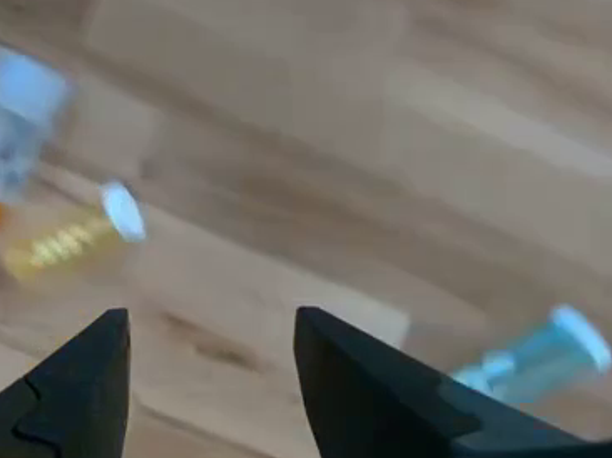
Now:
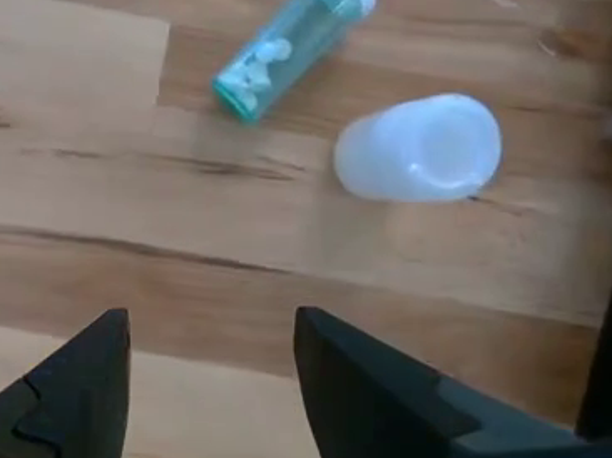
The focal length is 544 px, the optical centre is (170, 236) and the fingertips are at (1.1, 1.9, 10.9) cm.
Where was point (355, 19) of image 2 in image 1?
[582, 364]
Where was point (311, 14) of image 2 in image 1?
[542, 349]
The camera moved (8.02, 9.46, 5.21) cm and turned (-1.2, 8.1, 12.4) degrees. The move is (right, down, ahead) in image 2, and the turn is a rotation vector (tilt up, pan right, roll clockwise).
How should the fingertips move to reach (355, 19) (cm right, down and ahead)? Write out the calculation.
Match in image 1: (582, 364)
Lens distortion: small
Without the rotation = (582, 364) rotated by (1.2, -8.1, -12.4) degrees = (486, 266)
Shift in y = 266 - 19 = 247 px
Pixels from centre = 266 - 236 = 30 px
Depth = (focal length * move down - pixels from centre * move ahead) / shift = (544 * 9.46 - 30 * 5.21) / 247 = (5146.24 - 156.3) / 247 = 4989.94 / 247 = 20.2 cm
Right of the camera = (x - centre x) * depth / focal length = (355 - 170) * 20.2 / 544 = 6.9 cm
Down from the camera = (y - centre y) * depth / focal length = (19 - 236) * 20.2 / 544 = -8.1 cm
From the fingertips = (right, down, depth) - fingertips = (6.9, -8.1, 20.2) - (1.1, 1.9, 10.9) = (5.8, -10.0, 9.3) cm
Would the fingertips close on that exact spot? no
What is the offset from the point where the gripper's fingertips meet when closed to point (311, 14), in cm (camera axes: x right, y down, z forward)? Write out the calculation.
Match in image 1: (542, 349)
Lens distortion: small
Without the rotation = (542, 349) rotated by (1.2, -8.1, -12.4) degrees = (451, 261)
Shift in y = 261 - 14 = 247 px
Pixels from centre = 261 - 236 = 25 px
Depth = (focal length * move down - pixels from centre * move ahead) / shift = (544 * 9.46 - 25 * 5.21) / 247 = (5146.24 - 130.25) / 247 = 5015.99 / 247 = 20.3 cm
Right of the camera = (x - centre x) * depth / focal length = (311 - 170) * 20.3 / 544 = 5.3 cm
Down from the camera = (y - centre y) * depth / focal length = (14 - 236) * 20.3 / 544 = -8.3 cm
From the fingertips = (right, down, depth) - fingertips = (5.3, -8.3, 20.3) - (1.1, 1.9, 10.9) = (4.2, -10.2, 9.4) cm
Would the fingertips close on that exact spot? no
